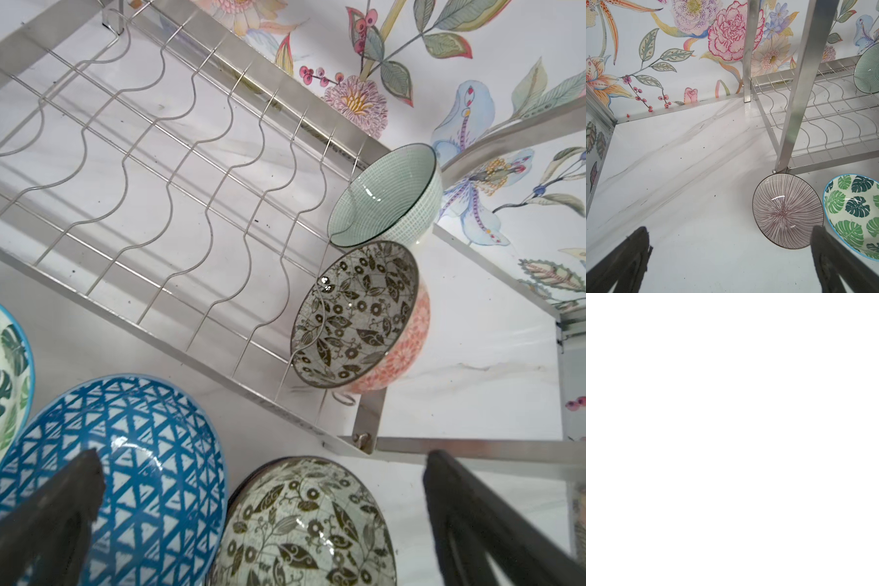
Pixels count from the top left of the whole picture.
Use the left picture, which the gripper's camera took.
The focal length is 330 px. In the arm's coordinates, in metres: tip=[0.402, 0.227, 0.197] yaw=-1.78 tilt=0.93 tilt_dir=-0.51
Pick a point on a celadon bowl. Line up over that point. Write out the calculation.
Celadon bowl: at (383, 197)
Where the gripper would land: (176, 448)
Error right in the picture: about 0.179 m
Error up in the picture: about 0.210 m
Picture right, in the arm's axes = (cos(yaw), sin(yaw)) = (cos(-1.78), sin(-1.78)) = (-0.208, -0.978)
Picture up, in the arm's axes = (-sin(yaw), cos(yaw)) = (0.978, -0.208)
Move = error right * picture right + error up * picture up = 0.179 * (-0.208, -0.978) + 0.210 * (0.978, -0.208) = (0.168, -0.219) m
New position = tip + move = (0.402, 0.227) + (0.168, -0.219) = (0.570, 0.008) m
Distance to move = sqrt(0.168^2 + (-0.219)^2) = 0.276 m
Lined up already (within 0.02 m)? 0.276 >= 0.02, so no
